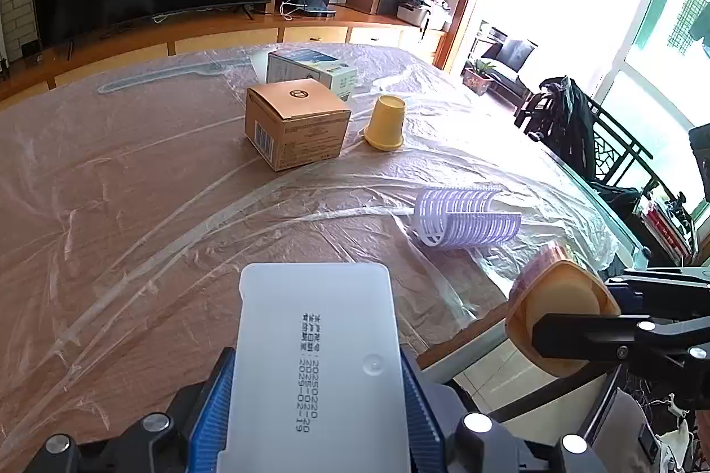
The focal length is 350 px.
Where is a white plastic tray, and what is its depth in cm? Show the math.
Position in the image: (318, 374)
Endpoints: (232, 381), (403, 381)
Size in the image = 403 - 232 = 171 px
Actual size ≈ 5.1 cm
Depth = focal length * actual size / size in the image = 350 * 5.1 / 171 = 10.4 cm
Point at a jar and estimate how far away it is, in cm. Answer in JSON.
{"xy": [559, 290], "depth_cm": 10.6}
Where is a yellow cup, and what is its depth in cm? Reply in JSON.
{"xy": [386, 124], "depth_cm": 26.1}
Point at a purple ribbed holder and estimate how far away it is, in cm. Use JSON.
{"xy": [464, 217], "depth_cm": 19.2}
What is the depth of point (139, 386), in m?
0.14
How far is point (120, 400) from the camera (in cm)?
13.7
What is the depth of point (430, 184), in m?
0.26
